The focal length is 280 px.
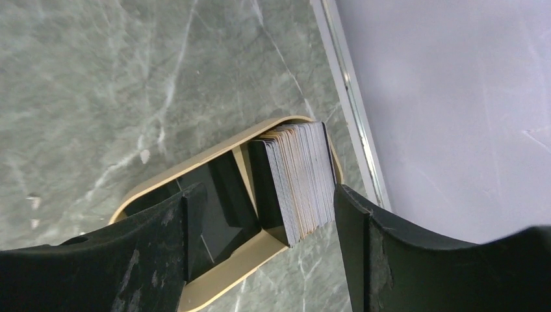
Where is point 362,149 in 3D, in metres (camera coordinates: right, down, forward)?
(0.094, -0.006, 0.325)

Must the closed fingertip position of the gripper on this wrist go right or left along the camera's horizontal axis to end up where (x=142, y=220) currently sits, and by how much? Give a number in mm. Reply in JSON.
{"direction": "left", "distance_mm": 44}

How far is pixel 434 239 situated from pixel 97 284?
0.081 meters

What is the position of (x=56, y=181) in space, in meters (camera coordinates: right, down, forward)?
(-0.162, 0.019, 0.202)

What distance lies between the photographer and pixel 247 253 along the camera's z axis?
0.247 metres

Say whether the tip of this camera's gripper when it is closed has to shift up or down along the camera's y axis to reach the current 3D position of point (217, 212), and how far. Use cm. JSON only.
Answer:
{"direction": "down", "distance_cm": 3.1}

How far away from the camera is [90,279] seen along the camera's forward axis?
0.197 ft

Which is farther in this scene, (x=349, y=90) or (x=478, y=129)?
(x=349, y=90)

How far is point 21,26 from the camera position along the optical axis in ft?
0.607

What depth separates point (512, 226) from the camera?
25.9cm

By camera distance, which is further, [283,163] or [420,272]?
[283,163]

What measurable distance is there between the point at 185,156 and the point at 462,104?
9.76 inches

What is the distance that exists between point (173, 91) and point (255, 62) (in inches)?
3.03

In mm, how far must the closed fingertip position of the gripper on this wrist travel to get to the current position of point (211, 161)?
103

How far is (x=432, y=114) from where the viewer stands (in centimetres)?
28.2

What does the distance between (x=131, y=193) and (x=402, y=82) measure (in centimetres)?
27.4

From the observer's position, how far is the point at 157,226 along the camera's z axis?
0.308 feet

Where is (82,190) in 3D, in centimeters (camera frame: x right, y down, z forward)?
(-14.8, 2.7, 20.9)

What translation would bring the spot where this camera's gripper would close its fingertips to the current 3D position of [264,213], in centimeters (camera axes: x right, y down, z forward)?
(-0.8, 3.4, 10.3)

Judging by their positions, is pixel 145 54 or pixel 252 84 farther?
pixel 252 84

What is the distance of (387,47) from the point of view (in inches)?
11.46

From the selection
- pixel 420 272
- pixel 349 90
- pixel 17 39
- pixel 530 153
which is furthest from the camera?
pixel 349 90

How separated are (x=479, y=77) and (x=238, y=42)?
203 mm

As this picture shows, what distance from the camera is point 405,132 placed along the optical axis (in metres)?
0.323

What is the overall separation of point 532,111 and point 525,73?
0.029 metres

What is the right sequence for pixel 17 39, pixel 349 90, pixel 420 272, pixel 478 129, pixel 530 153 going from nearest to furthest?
pixel 420 272 → pixel 17 39 → pixel 530 153 → pixel 478 129 → pixel 349 90

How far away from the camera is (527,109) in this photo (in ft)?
0.683
